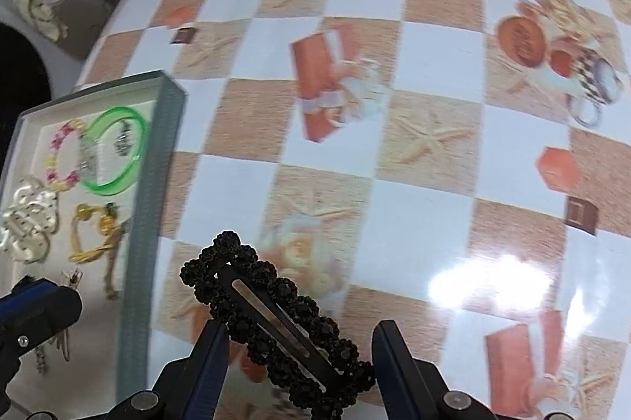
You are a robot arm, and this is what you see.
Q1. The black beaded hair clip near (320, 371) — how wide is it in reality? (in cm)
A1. around 2.9 centimeters

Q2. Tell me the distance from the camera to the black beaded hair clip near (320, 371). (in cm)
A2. around 11.5 centimeters

